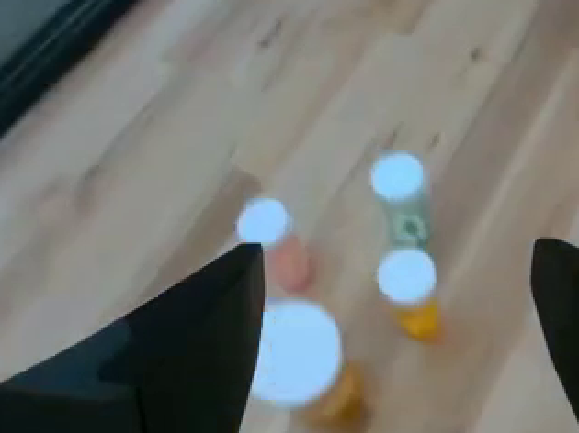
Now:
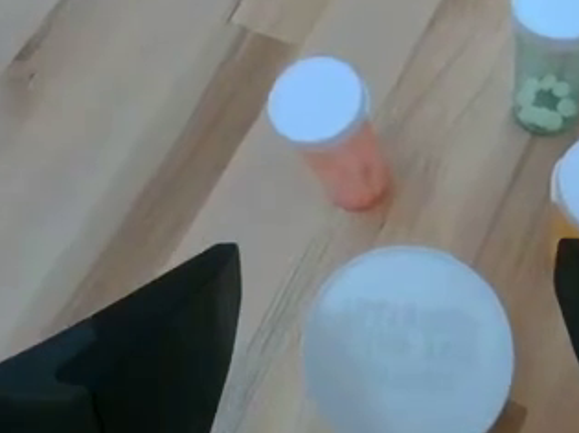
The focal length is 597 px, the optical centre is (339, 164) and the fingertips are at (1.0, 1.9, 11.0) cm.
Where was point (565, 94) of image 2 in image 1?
[421, 225]
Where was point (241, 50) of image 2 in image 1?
[231, 183]
